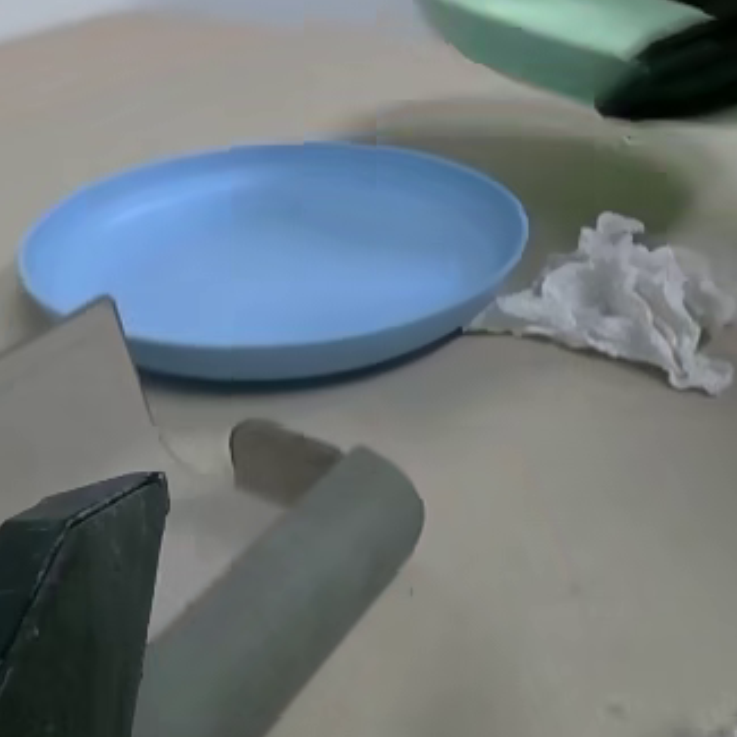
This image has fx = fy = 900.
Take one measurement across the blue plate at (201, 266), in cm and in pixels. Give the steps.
Actual span ≈ 17.9 cm
Opposite edges: (21, 277), (521, 248)
Span in the image = √((521 - 21)² + (277 - 248)²) = 501 px
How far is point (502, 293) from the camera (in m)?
0.342
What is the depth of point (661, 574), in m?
0.217
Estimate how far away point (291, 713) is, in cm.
18.6
